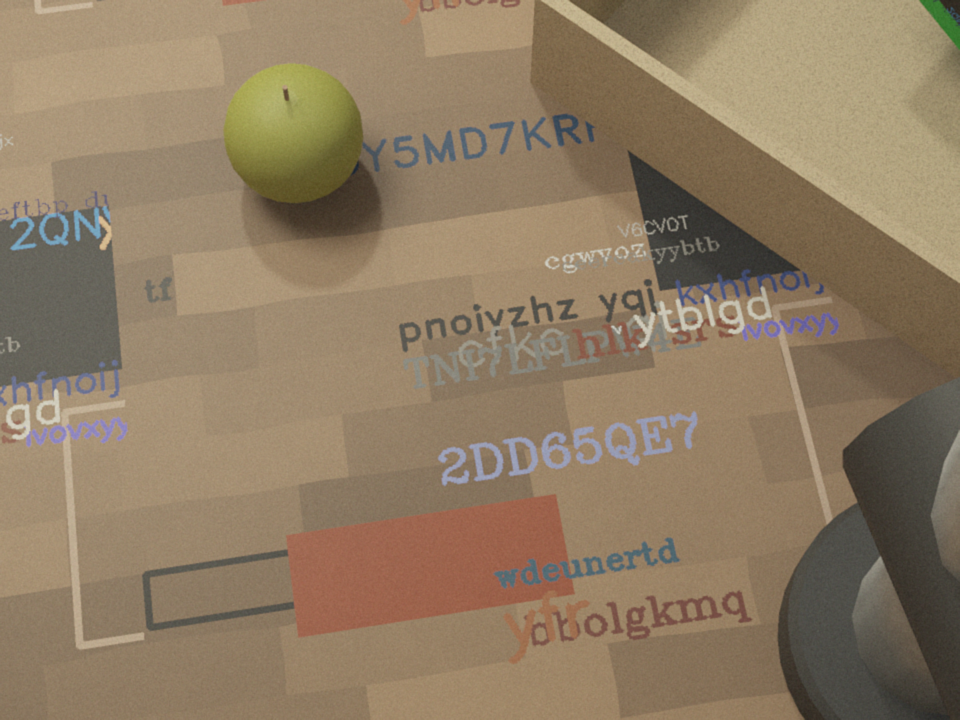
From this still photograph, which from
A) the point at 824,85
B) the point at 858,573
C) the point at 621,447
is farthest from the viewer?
the point at 824,85

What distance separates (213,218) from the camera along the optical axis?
832 millimetres

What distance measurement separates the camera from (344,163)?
80.2 centimetres

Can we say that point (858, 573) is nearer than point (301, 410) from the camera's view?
Yes

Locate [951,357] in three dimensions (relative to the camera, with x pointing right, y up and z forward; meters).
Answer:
(0.225, 0.001, 0.787)

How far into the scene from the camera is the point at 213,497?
2.537 feet

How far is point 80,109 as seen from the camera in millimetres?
858

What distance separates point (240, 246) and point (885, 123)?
33.7cm

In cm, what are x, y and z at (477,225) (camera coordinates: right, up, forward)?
(-0.1, 6.8, 83.1)

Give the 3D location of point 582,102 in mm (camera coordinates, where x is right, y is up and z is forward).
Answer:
(52, 132, 844)

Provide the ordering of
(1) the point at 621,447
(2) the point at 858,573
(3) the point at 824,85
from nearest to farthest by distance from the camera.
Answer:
(2) the point at 858,573 → (1) the point at 621,447 → (3) the point at 824,85

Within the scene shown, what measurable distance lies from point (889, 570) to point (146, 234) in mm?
411

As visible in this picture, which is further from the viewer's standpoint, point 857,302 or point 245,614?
point 857,302

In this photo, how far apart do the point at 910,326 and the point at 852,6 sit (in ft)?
0.64

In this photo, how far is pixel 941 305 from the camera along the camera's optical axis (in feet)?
2.49

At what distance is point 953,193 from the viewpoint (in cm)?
83.6

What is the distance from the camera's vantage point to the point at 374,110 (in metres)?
0.86

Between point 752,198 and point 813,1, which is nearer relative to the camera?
point 752,198

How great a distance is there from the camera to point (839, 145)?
0.85 metres

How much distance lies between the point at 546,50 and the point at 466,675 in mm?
312

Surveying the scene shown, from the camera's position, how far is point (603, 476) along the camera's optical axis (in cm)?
77.8

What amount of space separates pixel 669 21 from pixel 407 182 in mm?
168

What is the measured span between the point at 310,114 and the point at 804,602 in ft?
1.05
